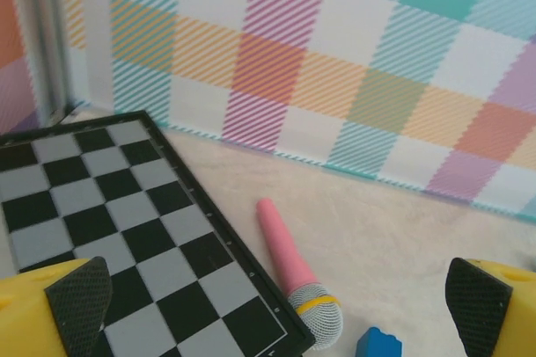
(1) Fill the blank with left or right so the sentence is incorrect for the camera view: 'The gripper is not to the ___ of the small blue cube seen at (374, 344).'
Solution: left
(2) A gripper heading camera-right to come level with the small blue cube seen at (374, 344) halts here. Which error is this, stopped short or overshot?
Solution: stopped short
